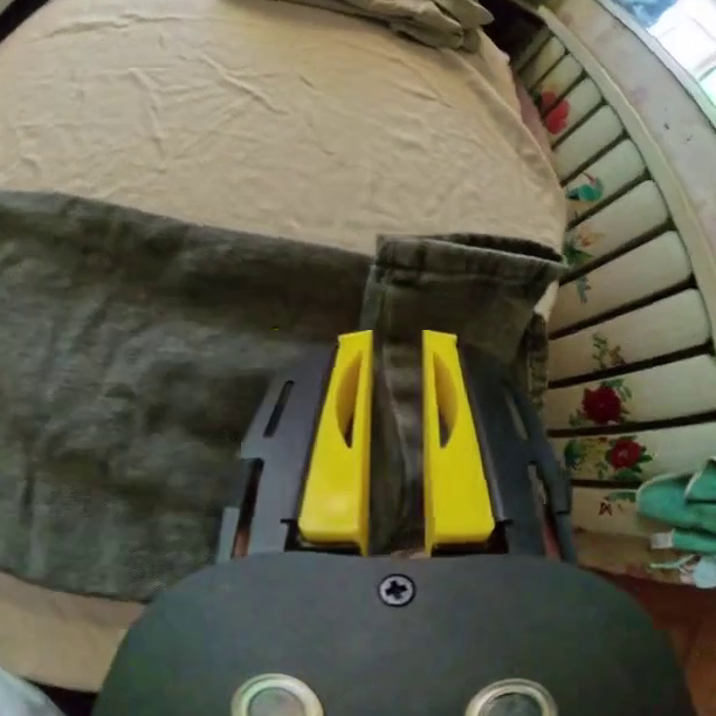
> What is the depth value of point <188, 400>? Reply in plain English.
In camera coordinates, point <188, 400> has a depth of 19.2 centimeters.
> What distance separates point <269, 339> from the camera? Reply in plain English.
Along the camera's viewing axis, point <269, 339> is 21.9 centimeters out.
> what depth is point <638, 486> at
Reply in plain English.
From where the picture was taken, point <638, 486> is about 58.7 centimeters away.
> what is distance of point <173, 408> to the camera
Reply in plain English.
Point <173, 408> sits 18.8 centimeters from the camera.
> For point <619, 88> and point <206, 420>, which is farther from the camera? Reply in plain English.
As for point <619, 88> and point <206, 420>, the farther away is point <619, 88>.
